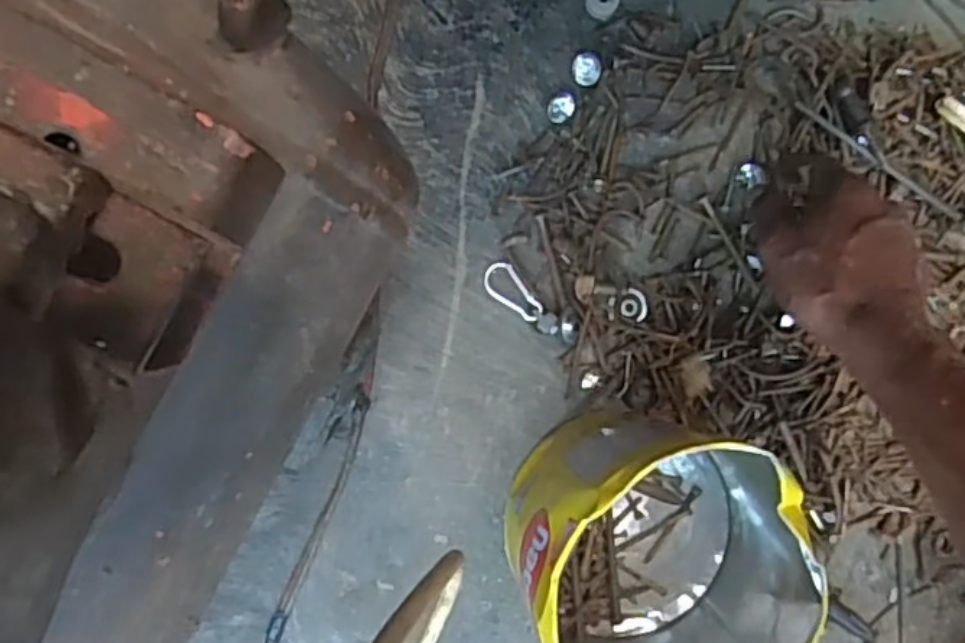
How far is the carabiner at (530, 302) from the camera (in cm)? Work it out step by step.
Endpoints: (489, 264), (534, 324)
Physical size ≈ 4.8 cm
Size in the image = √((534 − 489)² + (324 − 264)²) = 75 px
Focal length ≈ 840 px
Depth = focal length × physical size / size in the image = 840 × 4.8 / 75 = 53.8 cm
